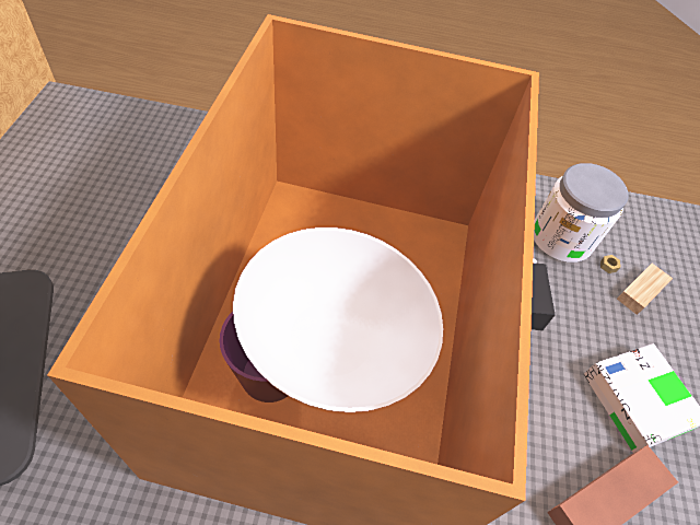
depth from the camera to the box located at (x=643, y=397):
52.5 centimeters
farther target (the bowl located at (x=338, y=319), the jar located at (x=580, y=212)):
The jar
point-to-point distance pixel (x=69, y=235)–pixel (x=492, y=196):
46.8 centimeters
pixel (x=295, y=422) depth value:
50.6 centimeters
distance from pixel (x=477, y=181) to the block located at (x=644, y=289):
23.0 centimeters
